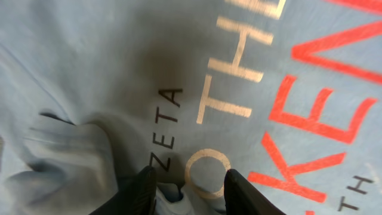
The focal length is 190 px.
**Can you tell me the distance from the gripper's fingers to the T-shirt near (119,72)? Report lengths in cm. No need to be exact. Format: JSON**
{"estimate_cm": 7}

